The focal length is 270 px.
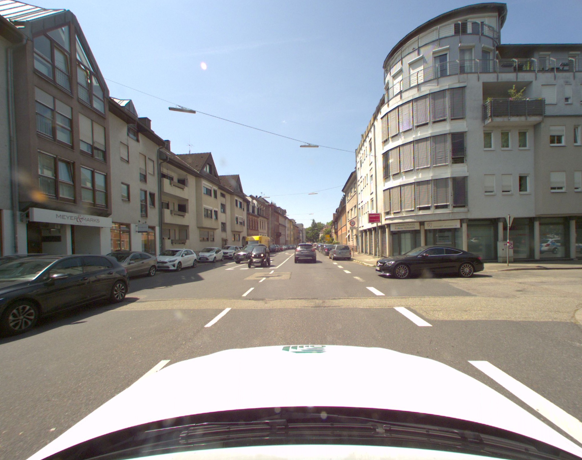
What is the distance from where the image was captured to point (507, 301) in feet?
21.7

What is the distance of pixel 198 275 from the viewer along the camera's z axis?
14.6 metres

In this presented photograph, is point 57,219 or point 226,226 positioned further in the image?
point 226,226

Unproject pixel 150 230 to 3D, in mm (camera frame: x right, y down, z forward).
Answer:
(-11896, 105, 23159)

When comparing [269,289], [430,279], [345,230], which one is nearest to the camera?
[269,289]

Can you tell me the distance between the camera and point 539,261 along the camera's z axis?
1622cm

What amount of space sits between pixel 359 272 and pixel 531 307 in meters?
8.27

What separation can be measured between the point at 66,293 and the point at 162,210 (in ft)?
65.3

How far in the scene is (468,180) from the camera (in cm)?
1651

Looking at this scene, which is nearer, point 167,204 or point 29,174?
point 29,174

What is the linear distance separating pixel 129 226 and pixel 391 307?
788 inches

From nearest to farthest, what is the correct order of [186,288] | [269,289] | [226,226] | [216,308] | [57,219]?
[216,308] → [269,289] → [186,288] → [57,219] → [226,226]

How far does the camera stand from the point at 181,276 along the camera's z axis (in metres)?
14.1

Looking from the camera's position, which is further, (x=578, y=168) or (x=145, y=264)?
(x=578, y=168)

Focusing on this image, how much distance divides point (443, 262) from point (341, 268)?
19.6ft

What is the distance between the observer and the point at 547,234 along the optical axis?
16.8 meters

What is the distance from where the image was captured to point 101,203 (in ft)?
54.3

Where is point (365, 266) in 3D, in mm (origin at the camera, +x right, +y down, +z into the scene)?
(4982, 2377, 17513)

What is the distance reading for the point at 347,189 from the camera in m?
42.4

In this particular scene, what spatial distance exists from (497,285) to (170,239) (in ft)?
80.9

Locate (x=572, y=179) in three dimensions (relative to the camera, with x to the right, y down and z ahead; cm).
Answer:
(1722, -306, 1593)

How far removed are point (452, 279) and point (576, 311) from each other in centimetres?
486

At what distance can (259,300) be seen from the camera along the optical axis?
737cm
